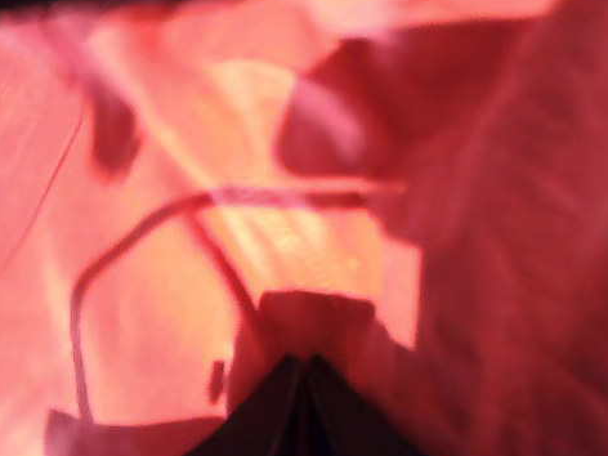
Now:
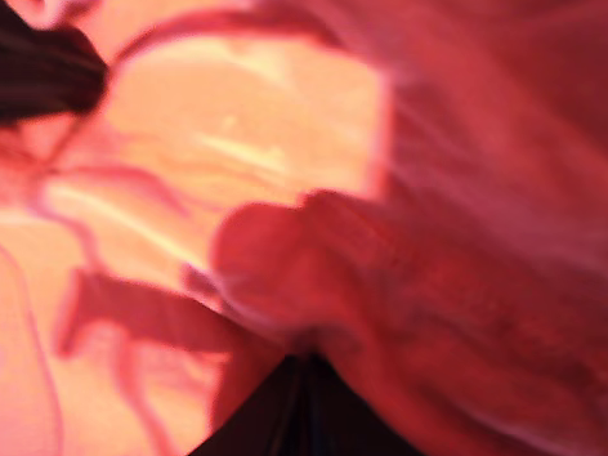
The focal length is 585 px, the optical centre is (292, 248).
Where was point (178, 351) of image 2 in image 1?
out of view
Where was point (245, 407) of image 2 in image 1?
on the gripper
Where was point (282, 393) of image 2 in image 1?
on the gripper
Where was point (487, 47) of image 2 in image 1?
out of view
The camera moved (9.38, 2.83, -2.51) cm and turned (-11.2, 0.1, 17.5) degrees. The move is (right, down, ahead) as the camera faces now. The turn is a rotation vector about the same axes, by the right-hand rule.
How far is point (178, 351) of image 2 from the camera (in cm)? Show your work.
In image 1: out of view, so can't triangulate
Depth by eye ≈ 14.2 cm
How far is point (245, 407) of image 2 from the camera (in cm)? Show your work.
In image 1: it moves with the camera, so can't triangulate
Depth by eye ≈ 10.4 cm
